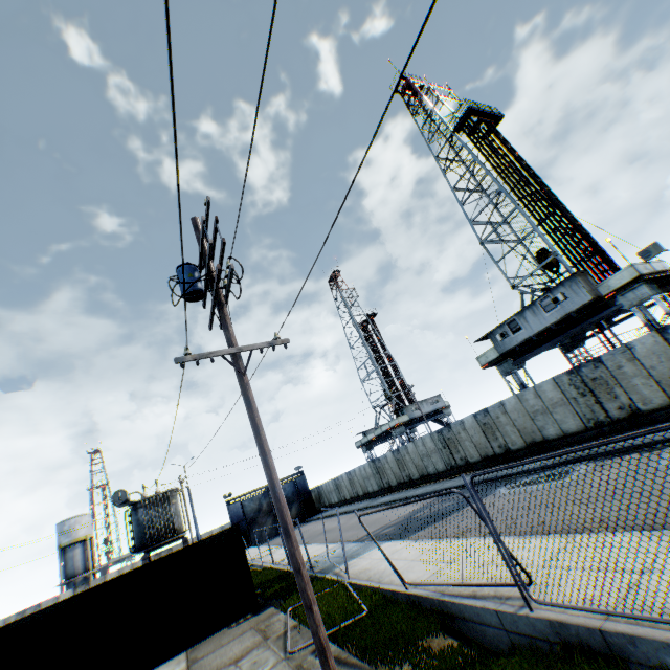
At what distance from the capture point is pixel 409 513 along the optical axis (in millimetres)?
19406

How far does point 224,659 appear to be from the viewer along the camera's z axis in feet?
29.9

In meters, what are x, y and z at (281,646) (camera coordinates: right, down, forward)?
(-1.34, 7.74, 8.32)

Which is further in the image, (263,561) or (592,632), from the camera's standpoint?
(263,561)

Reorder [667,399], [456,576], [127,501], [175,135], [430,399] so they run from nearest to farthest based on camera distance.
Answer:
1. [175,135]
2. [456,576]
3. [667,399]
4. [127,501]
5. [430,399]

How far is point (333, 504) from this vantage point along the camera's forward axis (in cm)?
4406

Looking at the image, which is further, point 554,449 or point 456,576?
point 554,449

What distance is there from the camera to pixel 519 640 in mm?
5629

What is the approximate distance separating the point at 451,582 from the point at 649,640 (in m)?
3.90

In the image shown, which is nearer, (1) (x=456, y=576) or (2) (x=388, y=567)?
(1) (x=456, y=576)

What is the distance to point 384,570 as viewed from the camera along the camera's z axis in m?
10.7

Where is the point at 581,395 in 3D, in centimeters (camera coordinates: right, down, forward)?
(1221, 298, 1659)

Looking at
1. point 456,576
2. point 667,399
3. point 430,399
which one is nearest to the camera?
point 456,576

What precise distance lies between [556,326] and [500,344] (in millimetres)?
3791

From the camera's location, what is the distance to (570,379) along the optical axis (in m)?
16.9

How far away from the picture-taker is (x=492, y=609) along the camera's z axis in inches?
238

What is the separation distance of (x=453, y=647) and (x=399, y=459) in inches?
1013

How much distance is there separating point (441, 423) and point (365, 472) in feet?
76.6

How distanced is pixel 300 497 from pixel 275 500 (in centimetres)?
4579

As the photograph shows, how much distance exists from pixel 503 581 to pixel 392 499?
22044 millimetres

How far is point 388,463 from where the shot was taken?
104ft

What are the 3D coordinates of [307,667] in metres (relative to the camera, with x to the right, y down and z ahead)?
(-0.56, 6.72, 6.78)

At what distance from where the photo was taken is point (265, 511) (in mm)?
44531
